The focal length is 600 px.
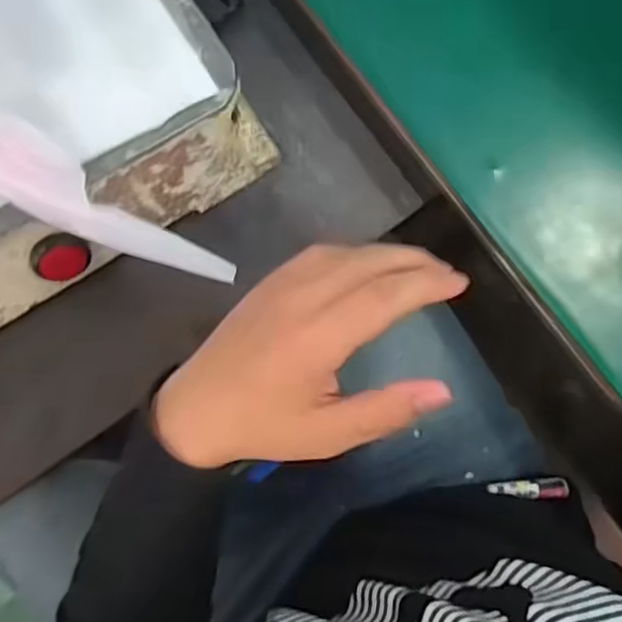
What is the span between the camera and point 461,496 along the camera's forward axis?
0.575 m

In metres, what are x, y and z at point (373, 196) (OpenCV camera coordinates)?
(0.058, -0.108, 0.544)

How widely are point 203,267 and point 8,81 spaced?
197 mm

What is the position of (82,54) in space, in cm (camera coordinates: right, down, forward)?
(-18.2, -20.6, 45.8)

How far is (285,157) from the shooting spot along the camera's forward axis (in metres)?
0.544

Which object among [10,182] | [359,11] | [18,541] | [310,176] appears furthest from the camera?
[18,541]

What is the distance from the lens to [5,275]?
47.0 centimetres

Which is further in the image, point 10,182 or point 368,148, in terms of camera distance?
point 368,148

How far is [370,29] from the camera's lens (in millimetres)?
720

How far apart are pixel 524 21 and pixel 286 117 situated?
0.413 meters

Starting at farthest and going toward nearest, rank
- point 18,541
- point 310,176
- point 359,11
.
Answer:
point 18,541 > point 359,11 > point 310,176

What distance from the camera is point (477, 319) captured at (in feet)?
2.611

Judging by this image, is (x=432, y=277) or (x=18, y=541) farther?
(x=18, y=541)

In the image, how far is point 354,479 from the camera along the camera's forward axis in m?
0.570

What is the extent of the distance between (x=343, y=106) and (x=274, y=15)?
12.1 centimetres

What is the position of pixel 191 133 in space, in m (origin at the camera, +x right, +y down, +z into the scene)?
(-0.097, -0.146, 0.474)

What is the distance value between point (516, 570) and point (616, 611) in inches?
2.24

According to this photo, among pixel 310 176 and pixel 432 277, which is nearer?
pixel 432 277

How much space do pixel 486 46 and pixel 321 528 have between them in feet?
2.015

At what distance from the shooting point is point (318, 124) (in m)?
0.550

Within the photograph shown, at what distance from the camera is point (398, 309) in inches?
12.05

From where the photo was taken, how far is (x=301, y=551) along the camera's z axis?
0.561 m

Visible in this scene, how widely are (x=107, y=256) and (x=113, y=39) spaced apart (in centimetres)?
18.0
